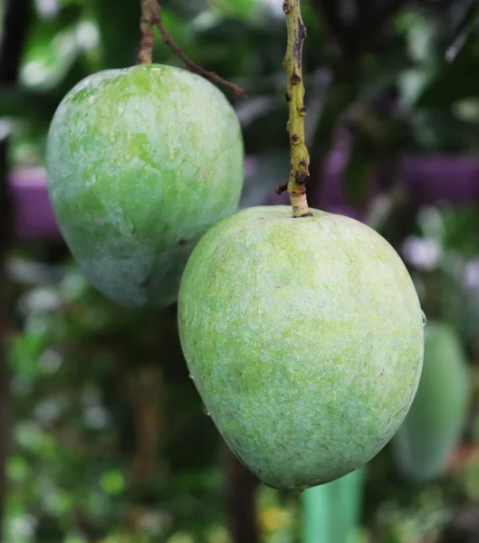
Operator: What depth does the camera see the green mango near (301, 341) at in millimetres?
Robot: Roughly 433 millimetres.
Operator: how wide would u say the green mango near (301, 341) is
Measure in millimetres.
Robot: The green mango near (301, 341): about 96 millimetres.
